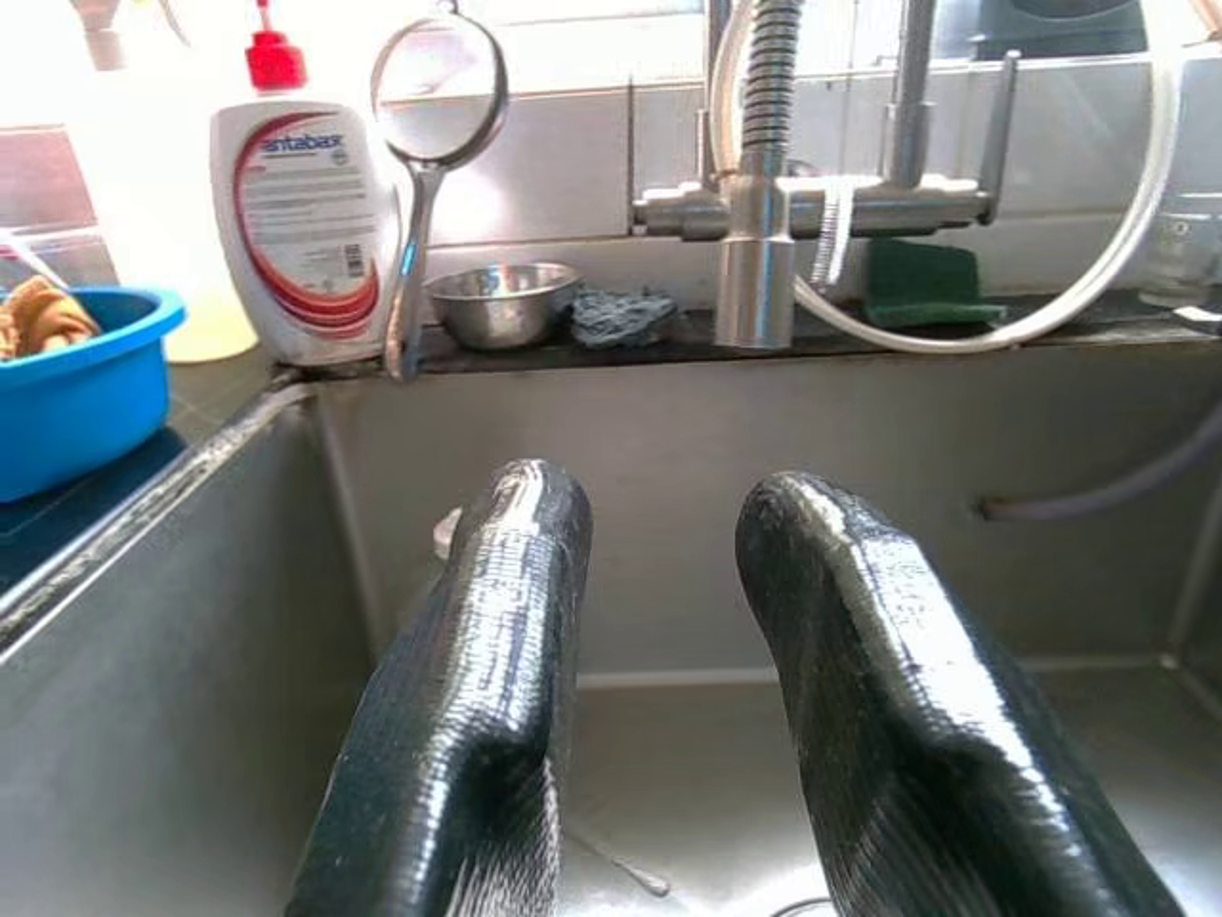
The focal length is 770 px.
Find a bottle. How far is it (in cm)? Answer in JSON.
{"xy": [302, 195], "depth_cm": 38.0}
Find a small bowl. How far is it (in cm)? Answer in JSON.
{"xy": [503, 306], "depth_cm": 40.3}
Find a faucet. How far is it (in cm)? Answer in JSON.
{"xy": [753, 209], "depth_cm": 22.6}
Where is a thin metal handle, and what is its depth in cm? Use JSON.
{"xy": [1003, 106], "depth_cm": 38.4}
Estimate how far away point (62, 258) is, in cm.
42.9
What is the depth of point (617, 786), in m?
0.44
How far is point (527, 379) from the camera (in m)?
0.42
